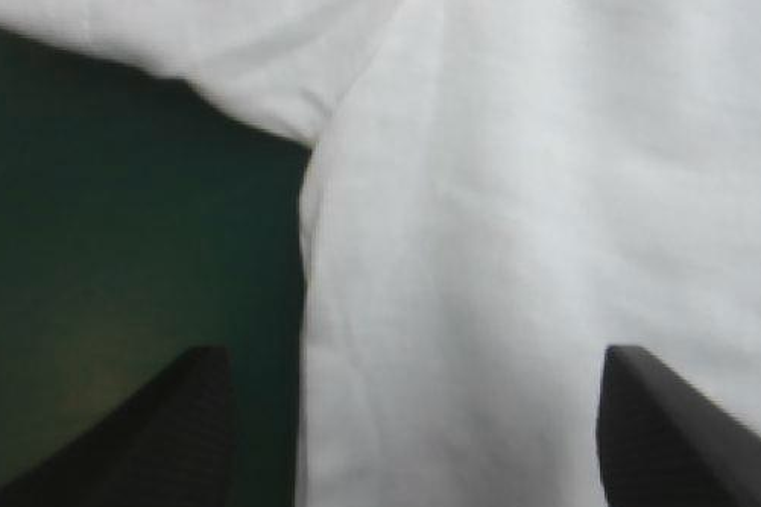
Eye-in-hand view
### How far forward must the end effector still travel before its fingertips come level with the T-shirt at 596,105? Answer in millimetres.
53 millimetres

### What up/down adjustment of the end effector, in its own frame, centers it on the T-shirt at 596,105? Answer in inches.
1.4 inches up

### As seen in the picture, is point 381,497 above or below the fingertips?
below

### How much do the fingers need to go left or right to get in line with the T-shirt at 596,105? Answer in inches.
1.5 inches to the right

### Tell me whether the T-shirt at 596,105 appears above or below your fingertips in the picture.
above

